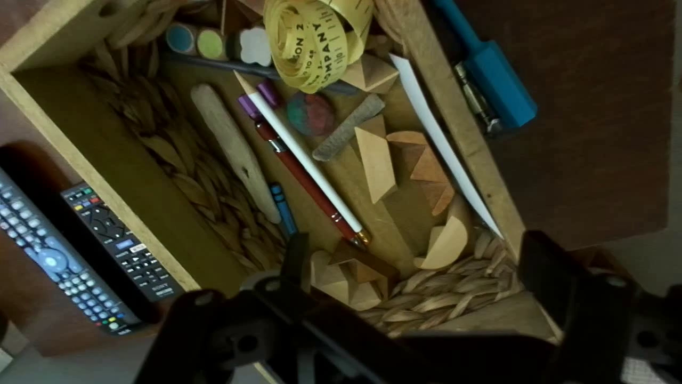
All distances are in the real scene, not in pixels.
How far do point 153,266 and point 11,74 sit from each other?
0.216 m

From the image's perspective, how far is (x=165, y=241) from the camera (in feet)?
0.787

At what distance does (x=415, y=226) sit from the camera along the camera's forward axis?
34.0cm

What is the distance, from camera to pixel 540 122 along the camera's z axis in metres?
0.311

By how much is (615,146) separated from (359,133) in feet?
0.681

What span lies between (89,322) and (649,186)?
56.3 cm

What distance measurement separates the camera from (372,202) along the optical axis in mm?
315

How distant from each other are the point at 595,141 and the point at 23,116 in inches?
18.55

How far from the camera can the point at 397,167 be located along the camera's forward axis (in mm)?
316

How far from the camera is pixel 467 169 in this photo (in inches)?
8.92

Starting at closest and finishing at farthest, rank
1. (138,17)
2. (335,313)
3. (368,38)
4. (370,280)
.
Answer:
(335,313) < (138,17) < (368,38) < (370,280)

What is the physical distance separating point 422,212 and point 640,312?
226 millimetres

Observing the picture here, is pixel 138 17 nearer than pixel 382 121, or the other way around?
pixel 138 17

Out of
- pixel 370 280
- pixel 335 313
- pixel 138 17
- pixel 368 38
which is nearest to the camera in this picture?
pixel 335 313

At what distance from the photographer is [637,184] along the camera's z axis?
0.326 meters

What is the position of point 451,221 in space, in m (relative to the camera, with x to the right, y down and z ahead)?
(0.085, 0.021, 0.309)

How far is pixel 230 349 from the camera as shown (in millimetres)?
111

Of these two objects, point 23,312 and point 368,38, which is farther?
point 23,312

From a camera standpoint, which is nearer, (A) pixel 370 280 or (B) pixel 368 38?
(B) pixel 368 38

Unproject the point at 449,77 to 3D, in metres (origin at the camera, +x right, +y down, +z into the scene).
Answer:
(0.051, -0.056, 0.187)

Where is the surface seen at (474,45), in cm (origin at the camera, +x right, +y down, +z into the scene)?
(9.3, -10.6, 27.8)

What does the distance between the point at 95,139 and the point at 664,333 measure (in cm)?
27.4

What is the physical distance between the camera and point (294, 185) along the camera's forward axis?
0.330 metres
